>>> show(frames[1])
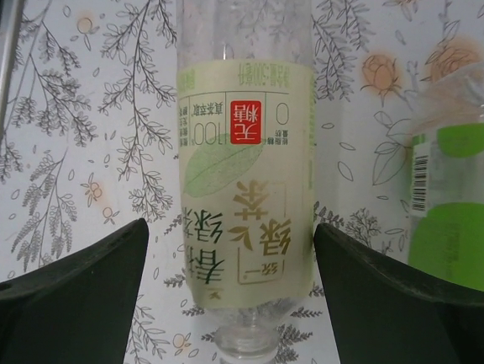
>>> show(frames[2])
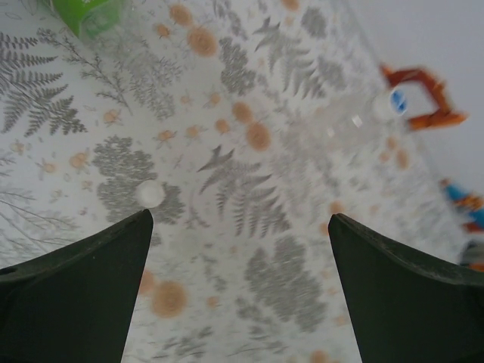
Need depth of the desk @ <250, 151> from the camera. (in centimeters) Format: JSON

{"value_cm": 41.0}

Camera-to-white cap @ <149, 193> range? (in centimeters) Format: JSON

{"value_cm": 33.6}

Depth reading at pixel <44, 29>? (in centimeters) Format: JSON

{"value_cm": 30.7}

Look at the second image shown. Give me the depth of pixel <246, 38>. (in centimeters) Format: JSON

{"value_cm": 43.3}

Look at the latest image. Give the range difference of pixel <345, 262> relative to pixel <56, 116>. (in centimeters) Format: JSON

{"value_cm": -17.4}

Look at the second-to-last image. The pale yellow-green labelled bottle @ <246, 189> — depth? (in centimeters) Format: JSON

{"value_cm": 12.8}

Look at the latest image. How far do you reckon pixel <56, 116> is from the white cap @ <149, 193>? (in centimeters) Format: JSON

{"value_cm": 12.2}

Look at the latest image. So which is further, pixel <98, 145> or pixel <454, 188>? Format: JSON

{"value": "pixel <454, 188>"}

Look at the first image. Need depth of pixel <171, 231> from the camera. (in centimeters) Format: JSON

{"value_cm": 18.7}

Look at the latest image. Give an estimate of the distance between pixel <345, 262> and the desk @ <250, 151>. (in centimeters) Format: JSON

{"value_cm": 29.5}

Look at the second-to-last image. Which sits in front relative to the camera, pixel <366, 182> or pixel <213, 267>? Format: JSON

{"value": "pixel <213, 267>"}

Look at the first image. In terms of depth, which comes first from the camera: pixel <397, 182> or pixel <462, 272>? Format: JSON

{"value": "pixel <462, 272>"}

